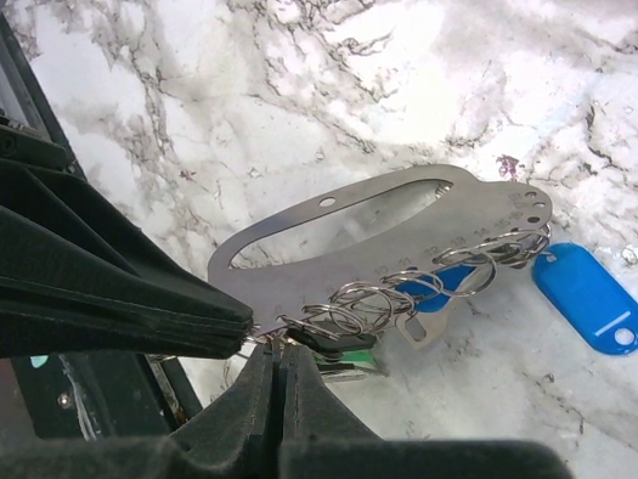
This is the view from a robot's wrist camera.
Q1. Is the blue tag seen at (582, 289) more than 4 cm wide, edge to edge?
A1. nope

